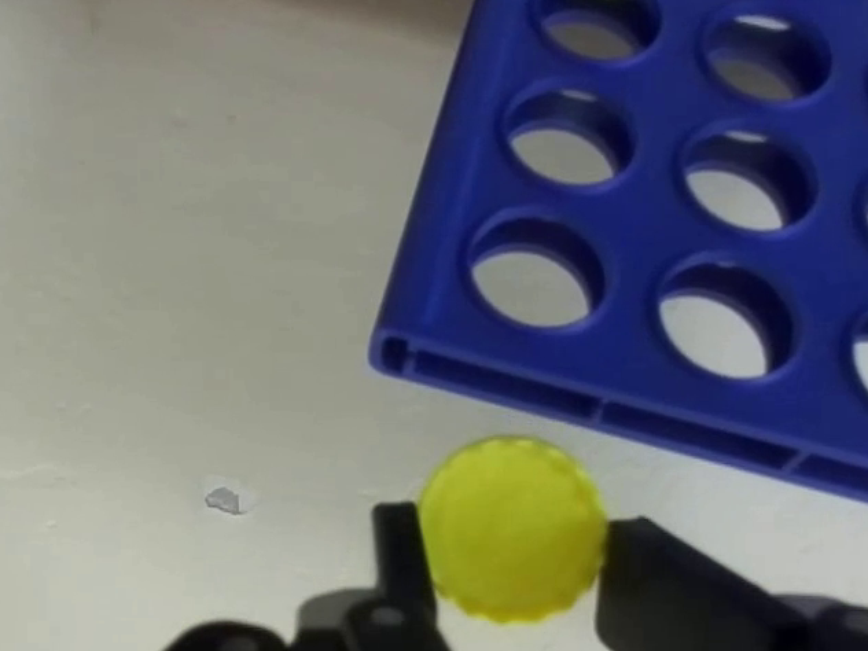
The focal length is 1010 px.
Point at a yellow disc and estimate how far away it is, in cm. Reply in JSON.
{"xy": [510, 526], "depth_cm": 16.5}
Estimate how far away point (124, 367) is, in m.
0.37
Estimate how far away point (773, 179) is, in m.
0.20
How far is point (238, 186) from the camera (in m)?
0.41
